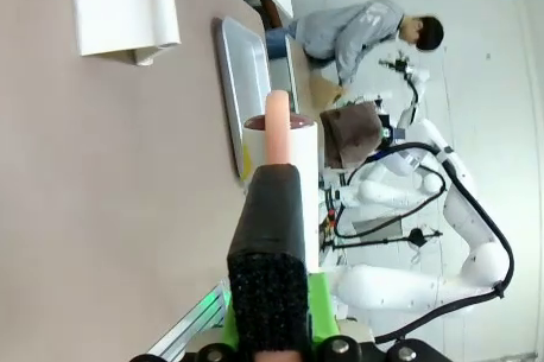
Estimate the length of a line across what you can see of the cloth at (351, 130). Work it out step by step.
True span: about 13.8 cm
Opposite edges: (349, 106), (356, 166)
Span in pixels = sqrt((356 - 349)^2 + (166 - 106)^2) = 60 px
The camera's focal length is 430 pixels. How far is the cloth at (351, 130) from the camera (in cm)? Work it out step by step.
Distance = focal length * true span / span in pixels = 430 * 13.8 / 60 = 98.9 cm
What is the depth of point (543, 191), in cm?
347.8
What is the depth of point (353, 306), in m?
1.063
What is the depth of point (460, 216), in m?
1.100
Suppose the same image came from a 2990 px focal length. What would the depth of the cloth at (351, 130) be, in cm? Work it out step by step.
Distance = focal length * true span / span in pixels = 2990 * 13.8 / 60 = 687.7 cm
